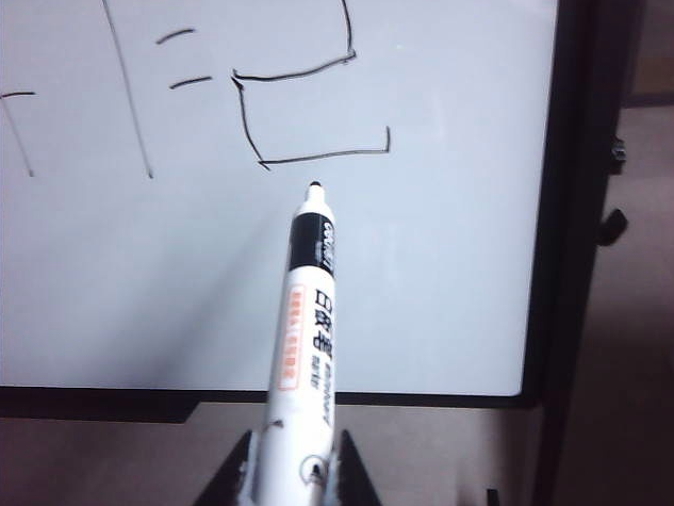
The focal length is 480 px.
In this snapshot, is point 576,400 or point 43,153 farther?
point 576,400

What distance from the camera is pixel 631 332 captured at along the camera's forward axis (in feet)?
4.539

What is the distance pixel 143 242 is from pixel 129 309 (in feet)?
0.262

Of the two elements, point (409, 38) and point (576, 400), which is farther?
point (576, 400)

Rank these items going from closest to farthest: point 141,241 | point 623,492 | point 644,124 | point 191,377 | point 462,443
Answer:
point 141,241 < point 191,377 < point 623,492 < point 462,443 < point 644,124

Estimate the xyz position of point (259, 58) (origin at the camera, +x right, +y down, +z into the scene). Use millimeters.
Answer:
(-48, -121, 303)

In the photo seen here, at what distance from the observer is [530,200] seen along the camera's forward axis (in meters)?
0.331

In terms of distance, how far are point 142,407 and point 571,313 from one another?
407 mm

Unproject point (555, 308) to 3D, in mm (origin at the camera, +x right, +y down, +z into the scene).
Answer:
(164, 42, 364)

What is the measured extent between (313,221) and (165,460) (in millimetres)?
1321

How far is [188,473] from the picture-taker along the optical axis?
123.1cm

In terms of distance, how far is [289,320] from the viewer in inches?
4.74

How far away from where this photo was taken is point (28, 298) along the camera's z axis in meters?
0.449

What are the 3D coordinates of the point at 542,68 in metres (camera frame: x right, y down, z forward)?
(0.121, -0.109, 0.285)

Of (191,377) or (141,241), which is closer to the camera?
(141,241)

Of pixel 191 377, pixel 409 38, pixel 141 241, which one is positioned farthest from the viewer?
pixel 191 377

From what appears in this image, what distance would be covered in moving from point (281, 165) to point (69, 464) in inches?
52.39

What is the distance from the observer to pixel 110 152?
0.354 m

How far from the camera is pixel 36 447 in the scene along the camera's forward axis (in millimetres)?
1367

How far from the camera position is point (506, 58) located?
0.285 metres

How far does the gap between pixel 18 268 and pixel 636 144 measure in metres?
2.733

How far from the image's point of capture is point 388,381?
0.447 metres

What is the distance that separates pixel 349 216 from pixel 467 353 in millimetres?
164
